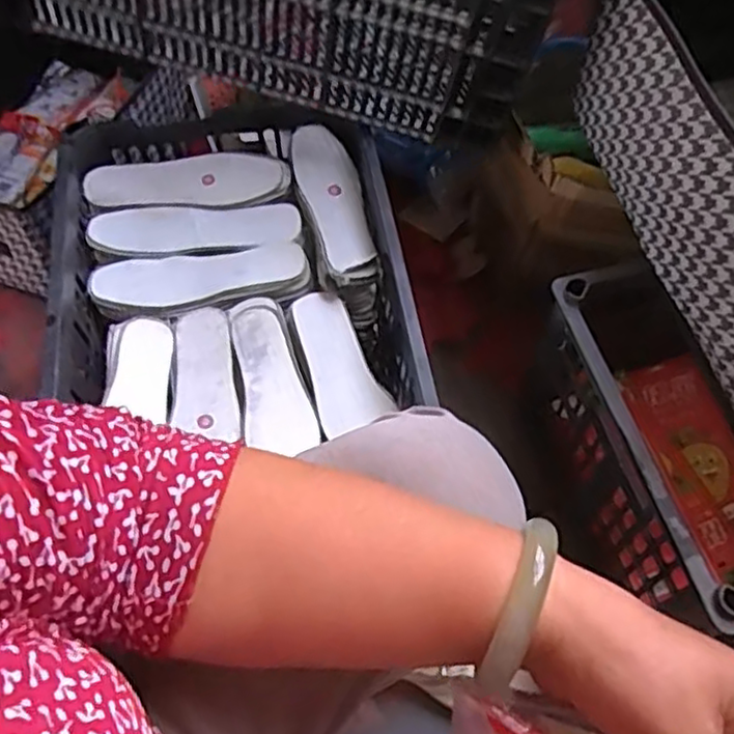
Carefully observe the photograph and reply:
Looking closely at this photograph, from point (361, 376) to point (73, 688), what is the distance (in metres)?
0.484

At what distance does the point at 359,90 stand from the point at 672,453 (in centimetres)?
53.0

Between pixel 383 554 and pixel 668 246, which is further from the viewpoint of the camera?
pixel 668 246

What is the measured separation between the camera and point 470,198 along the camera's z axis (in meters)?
1.004

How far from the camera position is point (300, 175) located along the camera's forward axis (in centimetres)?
84.2

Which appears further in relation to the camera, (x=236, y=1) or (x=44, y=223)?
(x=44, y=223)

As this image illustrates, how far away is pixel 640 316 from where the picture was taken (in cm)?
78.4

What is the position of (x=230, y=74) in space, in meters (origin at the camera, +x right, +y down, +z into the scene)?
(-0.150, -0.323, 0.787)

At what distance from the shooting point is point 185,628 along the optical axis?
0.305 metres

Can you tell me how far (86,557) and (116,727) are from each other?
62 mm

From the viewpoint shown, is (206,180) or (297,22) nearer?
(297,22)

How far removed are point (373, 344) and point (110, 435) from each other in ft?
1.846

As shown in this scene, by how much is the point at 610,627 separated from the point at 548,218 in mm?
609

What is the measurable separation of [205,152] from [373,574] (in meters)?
0.712

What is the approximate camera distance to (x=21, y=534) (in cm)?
25.1

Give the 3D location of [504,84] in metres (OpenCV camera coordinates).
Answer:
(0.137, -0.282, 0.714)

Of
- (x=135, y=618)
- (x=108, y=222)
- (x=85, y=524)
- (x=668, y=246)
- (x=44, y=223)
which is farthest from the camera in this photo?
(x=44, y=223)

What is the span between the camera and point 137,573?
0.984 ft

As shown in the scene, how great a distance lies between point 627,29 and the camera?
0.632m

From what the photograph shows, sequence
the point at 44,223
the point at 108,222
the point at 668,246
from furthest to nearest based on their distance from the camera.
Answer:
the point at 44,223
the point at 108,222
the point at 668,246

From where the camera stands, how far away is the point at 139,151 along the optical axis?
855 millimetres

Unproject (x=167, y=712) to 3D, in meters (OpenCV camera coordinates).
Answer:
(-0.108, 0.188, 0.388)

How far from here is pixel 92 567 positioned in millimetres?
280
